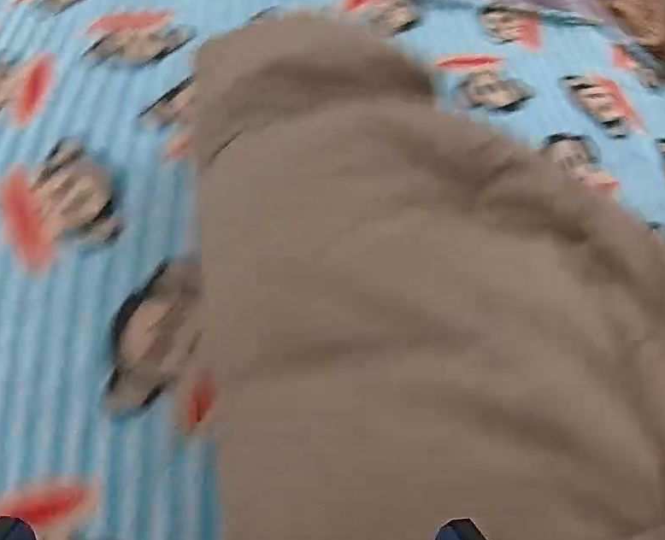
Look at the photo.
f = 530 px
- distance camera the spot at pixel column 16, row 120
Answer in a sentence.
- The spot at pixel column 16, row 120 lies at roughly 11.7 inches from the camera.
- Could you estimate how far the spot at pixel column 151, row 474 is from the camera? Answer in a sentence.
- From where the picture was taken, the spot at pixel column 151, row 474 is about 8.7 inches away.
- camera to the spot at pixel column 2, row 118 distance pls
Answer in a sentence.
- The camera's distance to the spot at pixel column 2, row 118 comes out to 11.6 inches.
- Which one is more in the foreground, the spot at pixel column 128, row 69 or the spot at pixel column 28, row 387? Answer in a sentence.
- Comparing how far the spot at pixel column 128, row 69 and the spot at pixel column 28, row 387 are from the camera, the nearer is the spot at pixel column 28, row 387.
- Which one is closer up, the spot at pixel column 188, row 521 or the spot at pixel column 580, row 36? Answer in a sentence.
- Out of the spot at pixel column 188, row 521 and the spot at pixel column 580, row 36, closest to the camera is the spot at pixel column 188, row 521.
